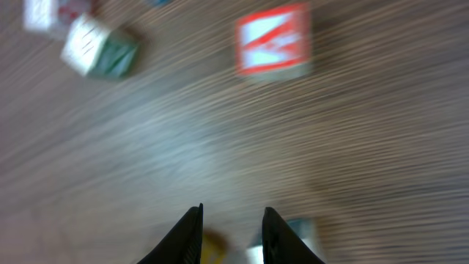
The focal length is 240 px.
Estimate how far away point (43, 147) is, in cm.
23.4
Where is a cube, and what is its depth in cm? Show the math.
Location: (100, 48)
Edges: (85, 76), (109, 29)
Size in the image = sqrt((109 - 85)^2 + (76 - 29)^2) = 53 px
Actual size: about 3.7 cm
Distance from the camera = focal length * actual size / size in the image = 240 * 3.7 / 53 = 16.8 cm
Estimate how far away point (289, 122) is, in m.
0.146
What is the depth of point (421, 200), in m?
0.124
